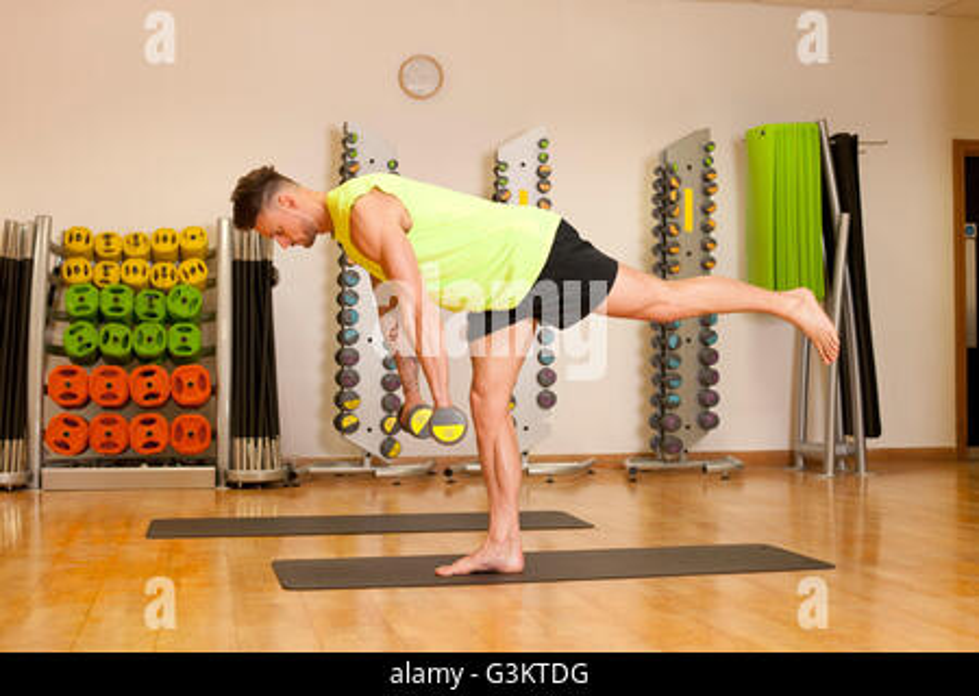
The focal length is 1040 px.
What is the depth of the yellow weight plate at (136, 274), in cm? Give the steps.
Edge pixels: (134, 258), (134, 289)
Actual size ≈ 14.9 cm
Size in the image = 289 - 258 = 31 px
Distance from the camera = focal length × actual size / size in the image = 1040 × 14.9 / 31 = 499.9 cm
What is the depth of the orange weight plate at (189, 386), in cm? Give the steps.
Edge pixels: (191, 364), (191, 408)
Actual size ≈ 20.4 cm
Size in the image = 408 - 364 = 44 px
Distance from the camera = focal length × actual size / size in the image = 1040 × 20.4 / 44 = 482.2 cm
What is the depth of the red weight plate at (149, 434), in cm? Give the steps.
Edge pixels: (150, 412), (150, 455)
Actual size ≈ 20.1 cm
Size in the image = 455 - 412 = 43 px
Distance from the camera = focal length × actual size / size in the image = 1040 × 20.1 / 43 = 486.1 cm
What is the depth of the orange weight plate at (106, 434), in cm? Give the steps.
Edge pixels: (109, 412), (109, 455)
Actual size ≈ 19.9 cm
Size in the image = 455 - 412 = 43 px
Distance from the camera = focal length × actual size / size in the image = 1040 × 19.9 / 43 = 481.3 cm
